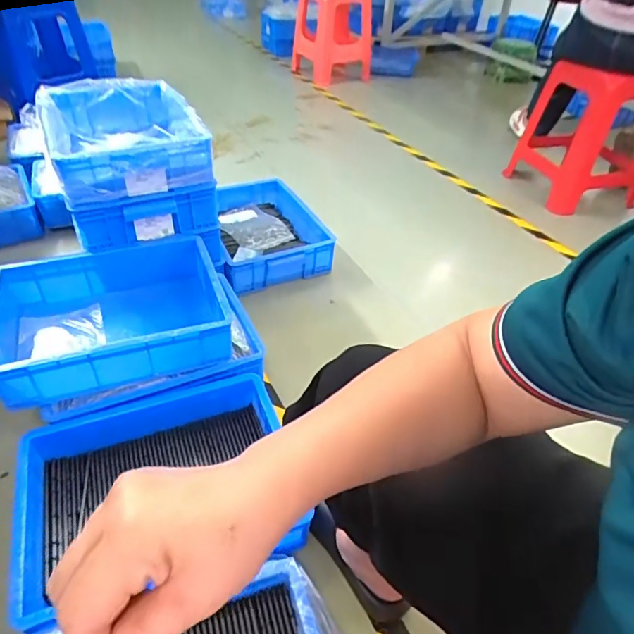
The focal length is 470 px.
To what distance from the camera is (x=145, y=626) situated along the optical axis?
21.2 centimetres

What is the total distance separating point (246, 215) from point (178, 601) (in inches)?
58.80

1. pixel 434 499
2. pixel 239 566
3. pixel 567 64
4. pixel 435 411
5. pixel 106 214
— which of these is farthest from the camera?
pixel 567 64

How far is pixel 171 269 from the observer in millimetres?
1110

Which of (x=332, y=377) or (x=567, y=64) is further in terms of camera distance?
(x=567, y=64)

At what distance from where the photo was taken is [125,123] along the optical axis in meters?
1.379

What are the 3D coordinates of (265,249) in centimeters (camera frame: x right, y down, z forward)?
(-15.5, -20.3, 142.1)

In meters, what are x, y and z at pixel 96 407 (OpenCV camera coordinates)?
(-0.392, 0.161, 0.846)

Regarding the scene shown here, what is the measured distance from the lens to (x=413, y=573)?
1.420 feet

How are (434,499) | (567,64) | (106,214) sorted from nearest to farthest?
(434,499) → (106,214) → (567,64)

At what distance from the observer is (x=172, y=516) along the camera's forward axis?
0.720ft

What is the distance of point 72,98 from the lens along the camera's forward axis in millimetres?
1269

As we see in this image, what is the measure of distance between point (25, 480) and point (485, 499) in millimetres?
701

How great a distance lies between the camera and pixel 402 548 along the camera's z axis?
0.437m

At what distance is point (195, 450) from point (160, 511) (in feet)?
2.422

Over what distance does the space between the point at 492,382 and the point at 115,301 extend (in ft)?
3.139

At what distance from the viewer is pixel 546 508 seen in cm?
39.7

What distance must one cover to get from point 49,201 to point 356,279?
97.5cm

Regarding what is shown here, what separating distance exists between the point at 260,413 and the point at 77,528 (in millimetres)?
348

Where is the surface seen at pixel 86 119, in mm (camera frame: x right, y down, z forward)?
(-630, -541, 1301)

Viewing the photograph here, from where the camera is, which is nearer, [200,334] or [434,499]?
[434,499]

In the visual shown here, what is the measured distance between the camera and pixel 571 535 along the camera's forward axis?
0.382 m

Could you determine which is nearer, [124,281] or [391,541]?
[391,541]
